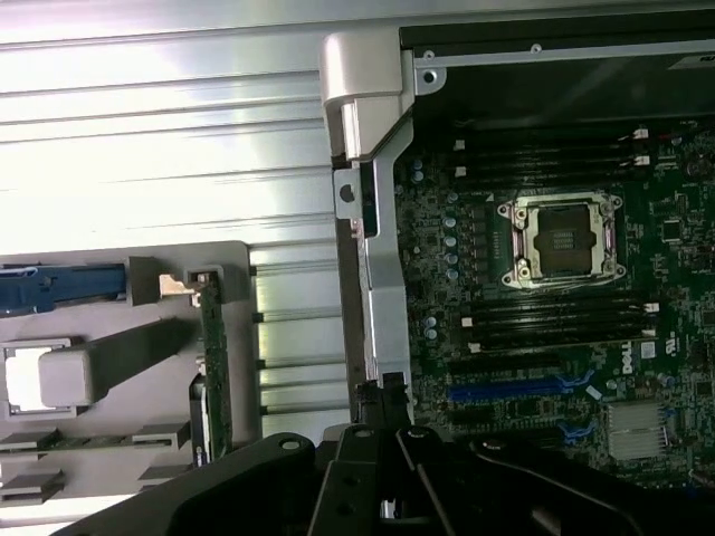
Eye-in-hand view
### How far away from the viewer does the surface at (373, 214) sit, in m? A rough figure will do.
about 0.22 metres

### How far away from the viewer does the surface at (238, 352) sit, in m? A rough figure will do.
about 0.37 metres

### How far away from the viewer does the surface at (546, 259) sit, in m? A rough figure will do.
about 0.35 metres

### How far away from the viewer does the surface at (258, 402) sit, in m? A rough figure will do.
about 0.37 metres

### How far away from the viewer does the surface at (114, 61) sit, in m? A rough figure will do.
about 0.36 metres

